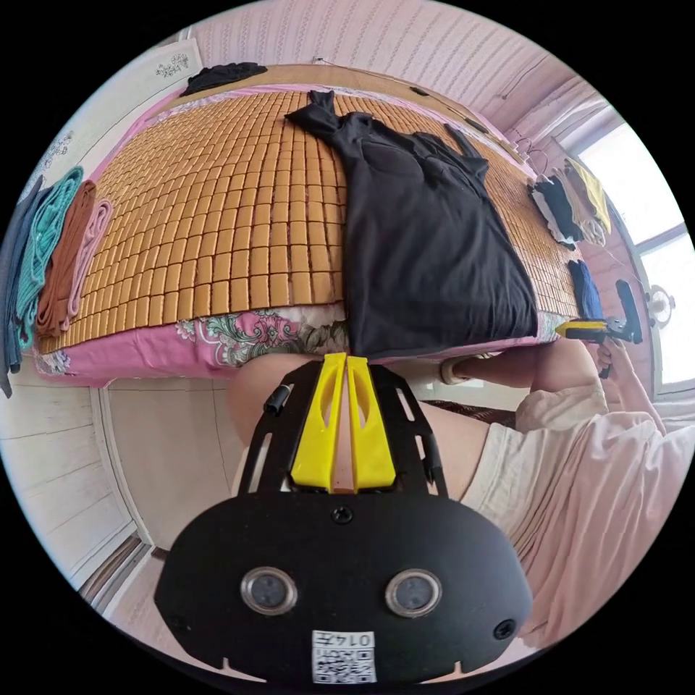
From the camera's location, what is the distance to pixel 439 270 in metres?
0.272

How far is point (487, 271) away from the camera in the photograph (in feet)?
0.975

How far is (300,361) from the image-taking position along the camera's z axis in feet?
0.728

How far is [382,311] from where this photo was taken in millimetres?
256

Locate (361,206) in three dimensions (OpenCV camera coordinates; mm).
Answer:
(18, -221, 256)

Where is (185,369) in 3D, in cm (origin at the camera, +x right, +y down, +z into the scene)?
(-23.2, 2.0, 23.3)

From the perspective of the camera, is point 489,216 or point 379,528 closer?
point 379,528

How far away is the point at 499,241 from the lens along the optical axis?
325 mm

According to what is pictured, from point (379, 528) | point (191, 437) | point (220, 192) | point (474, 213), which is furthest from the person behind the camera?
point (191, 437)

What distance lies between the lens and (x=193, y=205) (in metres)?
0.198

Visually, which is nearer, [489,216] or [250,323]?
[250,323]

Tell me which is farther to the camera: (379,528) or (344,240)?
(344,240)

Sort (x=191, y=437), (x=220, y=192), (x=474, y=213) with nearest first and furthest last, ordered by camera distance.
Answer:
(x=220, y=192)
(x=474, y=213)
(x=191, y=437)

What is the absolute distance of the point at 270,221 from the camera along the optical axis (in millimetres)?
224

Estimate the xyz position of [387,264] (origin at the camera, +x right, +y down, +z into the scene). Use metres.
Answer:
(0.052, -0.122, 0.257)

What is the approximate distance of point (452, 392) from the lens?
949 mm

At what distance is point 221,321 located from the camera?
0.207 m

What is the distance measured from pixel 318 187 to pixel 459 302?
27.6 cm

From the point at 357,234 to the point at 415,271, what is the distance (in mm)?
96

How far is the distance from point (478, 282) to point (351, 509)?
1.180 ft

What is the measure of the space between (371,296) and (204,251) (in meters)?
0.226

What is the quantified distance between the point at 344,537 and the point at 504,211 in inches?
26.96

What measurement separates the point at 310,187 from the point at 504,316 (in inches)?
15.24
